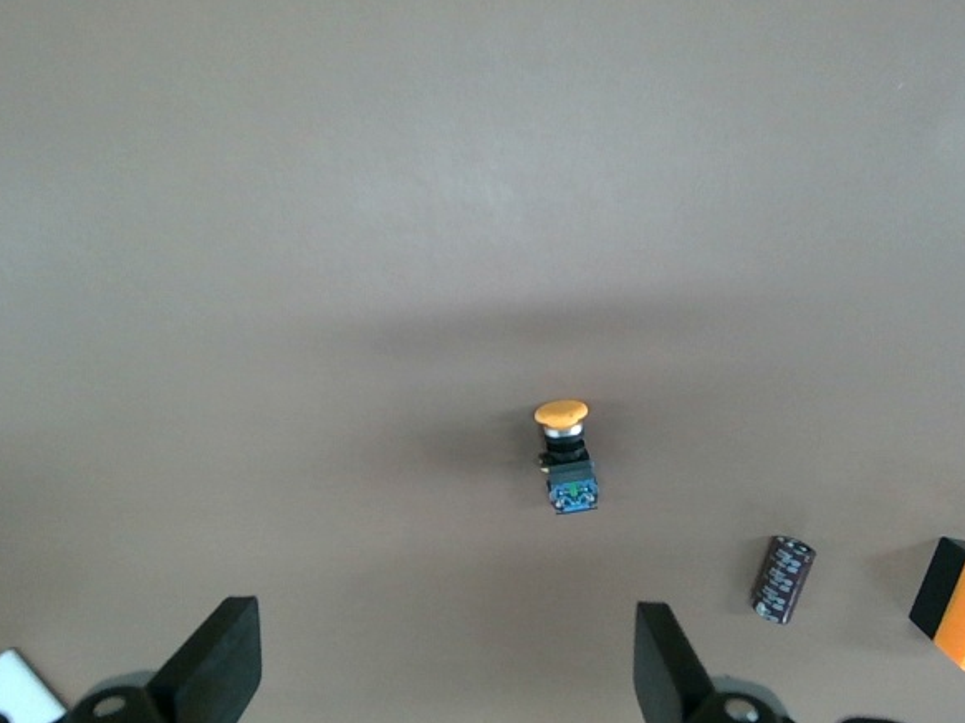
Question: Robot, is the dark cylinder under 20 centimeters from your finger tips?
(A) No
(B) Yes
Answer: A

Question: Robot, is the button under 14 centimeters from your finger tips?
(A) Yes
(B) No
Answer: B

